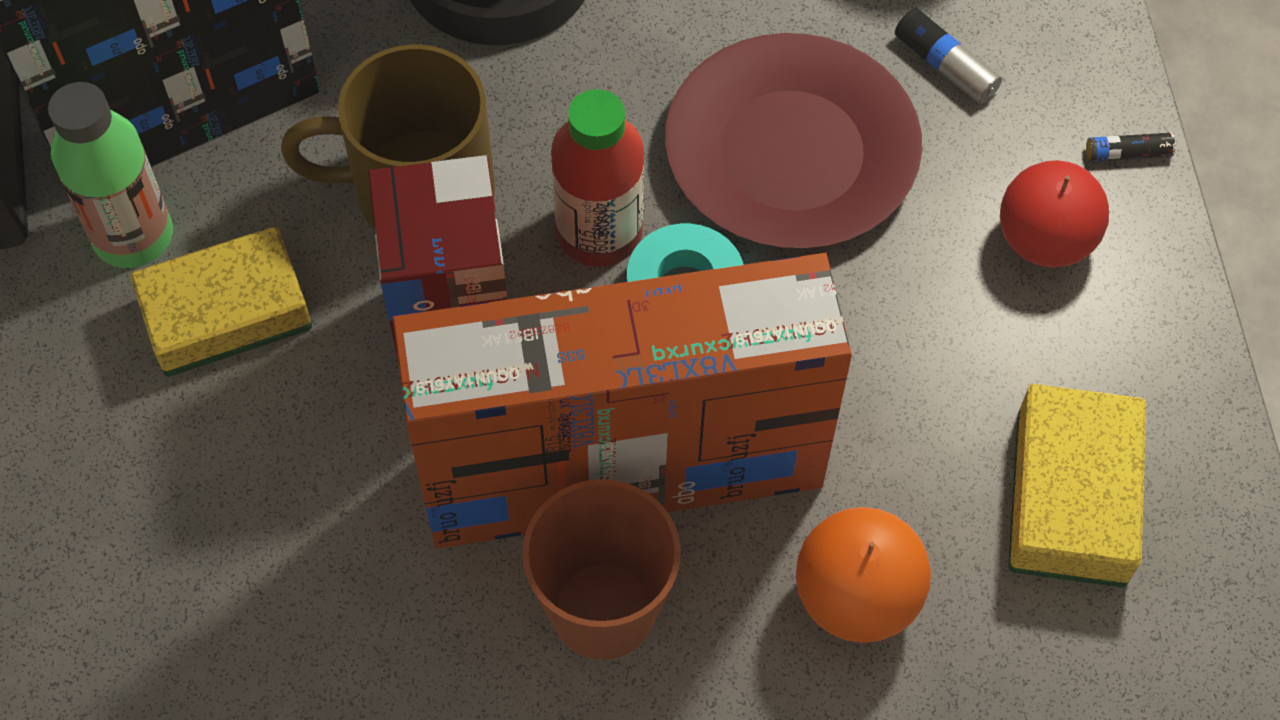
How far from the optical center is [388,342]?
110.9 centimetres

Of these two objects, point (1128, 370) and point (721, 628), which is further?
point (1128, 370)

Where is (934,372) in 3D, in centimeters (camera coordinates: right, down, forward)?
(16.5, 0.7, 110.3)

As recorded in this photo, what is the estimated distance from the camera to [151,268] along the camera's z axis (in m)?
1.096

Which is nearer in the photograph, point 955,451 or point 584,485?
point 584,485

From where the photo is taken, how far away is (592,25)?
121.2 cm

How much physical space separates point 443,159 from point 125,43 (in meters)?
0.183

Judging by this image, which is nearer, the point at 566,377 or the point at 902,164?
the point at 566,377

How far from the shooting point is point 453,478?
38.41 inches

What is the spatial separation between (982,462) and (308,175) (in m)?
0.414

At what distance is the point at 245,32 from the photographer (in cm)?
110.7

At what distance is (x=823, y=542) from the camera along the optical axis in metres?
0.995

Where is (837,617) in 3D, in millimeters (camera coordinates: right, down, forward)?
(99, 130, 988)

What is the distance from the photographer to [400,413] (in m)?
1.089

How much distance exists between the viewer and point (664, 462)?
100.3 centimetres

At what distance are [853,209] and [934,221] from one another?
0.050m

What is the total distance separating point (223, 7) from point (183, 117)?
8.7 cm
